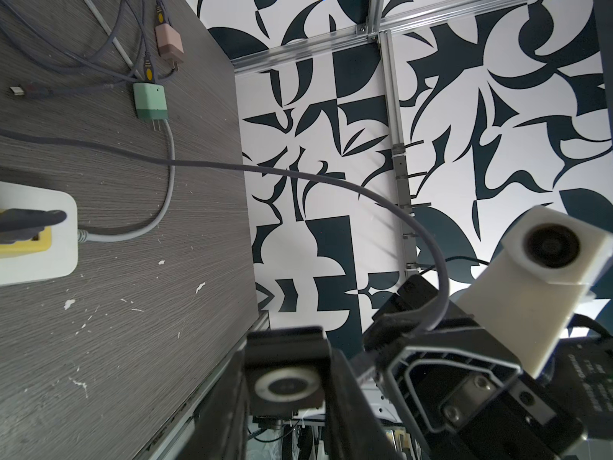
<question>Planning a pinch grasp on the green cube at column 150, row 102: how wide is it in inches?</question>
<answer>Somewhere near 1.7 inches.</answer>
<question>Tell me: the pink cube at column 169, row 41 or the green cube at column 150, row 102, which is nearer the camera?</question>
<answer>The green cube, by the look of it.</answer>
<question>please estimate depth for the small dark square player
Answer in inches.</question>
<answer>Approximately 3.3 inches.</answer>
